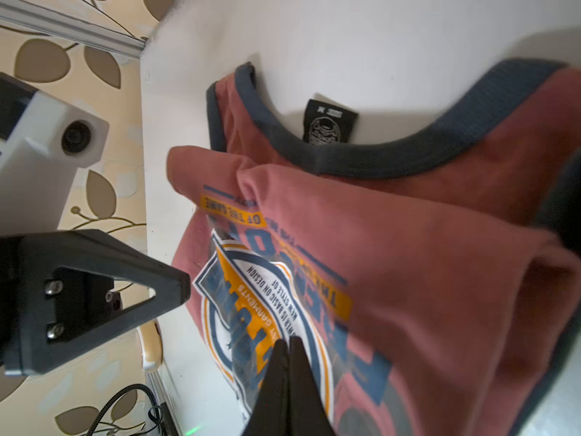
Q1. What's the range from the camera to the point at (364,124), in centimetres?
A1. approximately 13.2 centimetres

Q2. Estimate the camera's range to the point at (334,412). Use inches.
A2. approximately 5.1 inches

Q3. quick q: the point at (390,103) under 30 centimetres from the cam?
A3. yes

